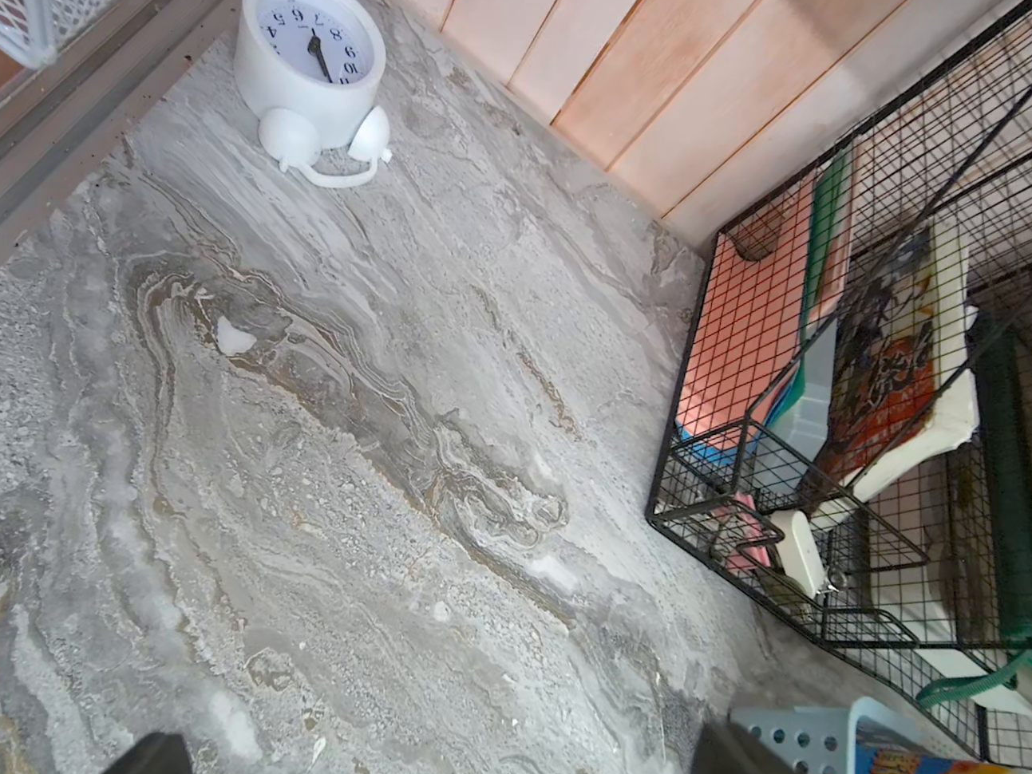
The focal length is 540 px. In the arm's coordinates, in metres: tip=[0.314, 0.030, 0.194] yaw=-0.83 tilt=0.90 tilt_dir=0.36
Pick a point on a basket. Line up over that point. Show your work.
Basket: at (947, 388)
Where the gripper would land: (276, 687)
Offset right in the image ≈ 0.372 m
Offset up in the image ≈ 0.158 m
Image right, in the arm's axes = (cos(yaw), sin(yaw)) = (cos(-0.83), sin(-0.83)) = (0.675, -0.738)
Image up, in the arm's axes = (-sin(yaw), cos(yaw)) = (0.738, 0.675)
Move = offset right × image right + offset up × image up = 0.372 × (0.675, -0.738) + 0.158 × (0.738, 0.675) = (0.368, -0.168) m
Target = tip + move = (0.314, 0.030) + (0.368, -0.168) = (0.682, -0.138) m
Distance to move = √(0.368² + (-0.168)²) = 0.405 m
Lined up to begin with (within 0.02 m)? 0.405 ≥ 0.02, so no
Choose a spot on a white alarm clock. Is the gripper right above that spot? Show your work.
White alarm clock: at (309, 63)
Where the gripper would land: (276, 687)
Offset right in the image ≈ -0.019 m (measured in the arm's xy plane; from this camera angle, the point appears right of the landing spot)
Offset up in the image ≈ 0.329 m
Image right, in the arm's axes = (cos(yaw), sin(yaw)) = (cos(-0.83), sin(-0.83)) = (0.675, -0.738)
Image up, in the arm's axes = (-sin(yaw), cos(yaw)) = (0.738, 0.675)
Move = offset right × image right + offset up × image up = -0.019 × (0.675, -0.738) + 0.329 × (0.738, 0.675) = (0.230, 0.236) m
Target = tip + move = (0.314, 0.030) + (0.230, 0.236) = (0.544, 0.266) m
Distance to move = √(0.230² + 0.236²) = 0.330 m
Lined up (within 0.02 m)? 0.330 ≥ 0.02, so no
